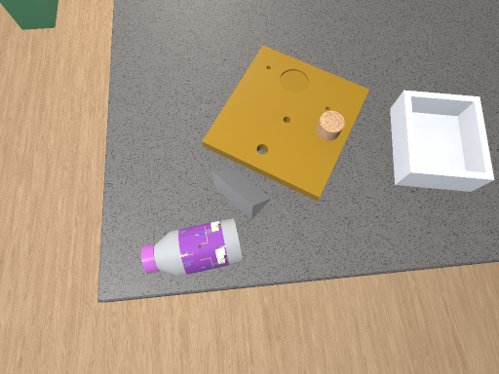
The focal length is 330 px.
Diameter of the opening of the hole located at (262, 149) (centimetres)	1.5 cm
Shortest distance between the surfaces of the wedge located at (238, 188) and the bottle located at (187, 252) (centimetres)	1.7 cm
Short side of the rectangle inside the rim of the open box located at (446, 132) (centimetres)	7.9 cm
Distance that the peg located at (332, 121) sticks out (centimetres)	2.2 cm
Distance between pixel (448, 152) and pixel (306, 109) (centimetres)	19.3 cm
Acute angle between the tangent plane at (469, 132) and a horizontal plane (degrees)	90 degrees
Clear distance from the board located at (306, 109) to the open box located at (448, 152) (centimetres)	3.7 cm
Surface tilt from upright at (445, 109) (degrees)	1 degree
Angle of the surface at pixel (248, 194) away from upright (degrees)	32 degrees
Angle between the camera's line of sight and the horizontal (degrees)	70 degrees
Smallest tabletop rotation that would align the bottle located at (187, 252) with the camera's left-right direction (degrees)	12 degrees
